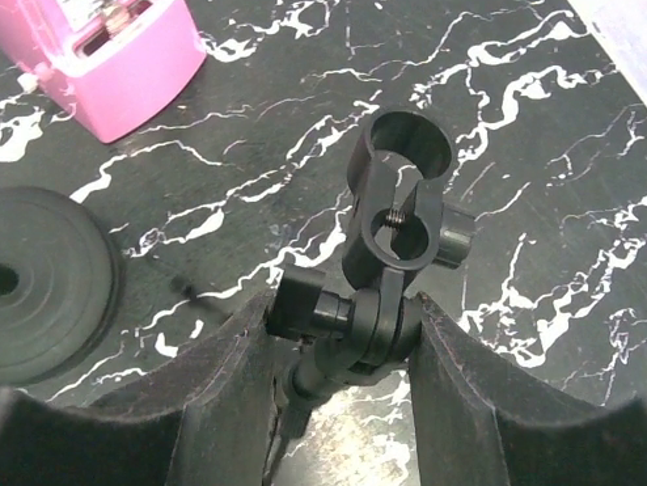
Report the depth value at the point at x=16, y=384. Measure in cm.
28.9 cm
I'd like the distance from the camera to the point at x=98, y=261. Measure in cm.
30.1 cm
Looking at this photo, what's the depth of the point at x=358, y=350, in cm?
11.9 cm
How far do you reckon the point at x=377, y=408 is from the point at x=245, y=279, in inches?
4.5 in
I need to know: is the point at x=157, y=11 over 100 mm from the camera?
Yes
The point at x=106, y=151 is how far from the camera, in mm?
330 mm
